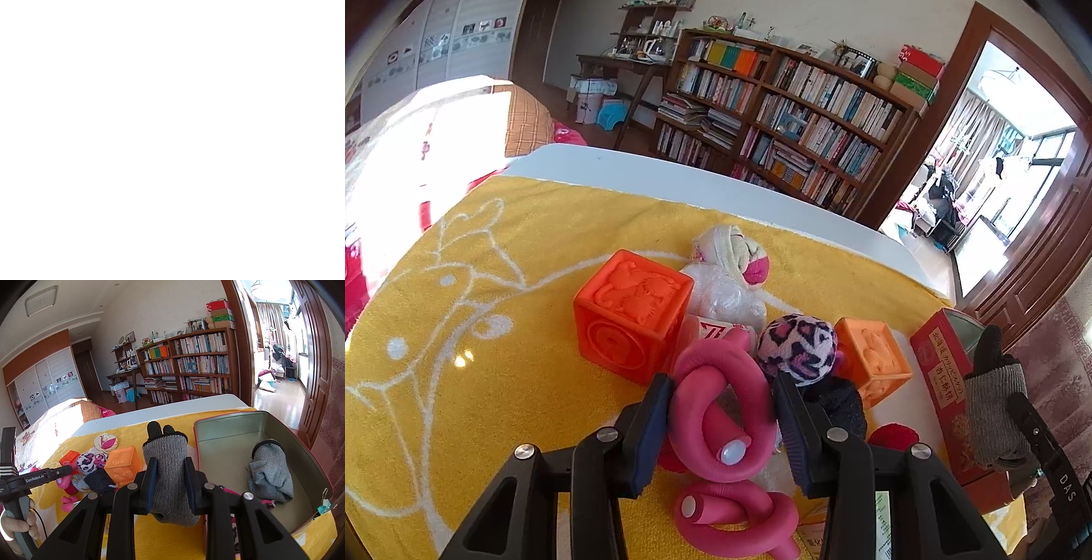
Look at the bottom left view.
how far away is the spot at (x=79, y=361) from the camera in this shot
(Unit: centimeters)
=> around 383.8 cm
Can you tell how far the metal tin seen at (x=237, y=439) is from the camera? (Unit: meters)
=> around 0.269 m
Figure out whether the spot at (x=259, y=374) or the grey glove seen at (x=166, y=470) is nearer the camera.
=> the grey glove seen at (x=166, y=470)
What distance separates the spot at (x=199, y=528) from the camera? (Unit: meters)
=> around 0.135 m
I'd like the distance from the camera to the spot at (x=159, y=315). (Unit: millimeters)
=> around 1501 mm
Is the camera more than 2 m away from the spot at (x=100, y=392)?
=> yep
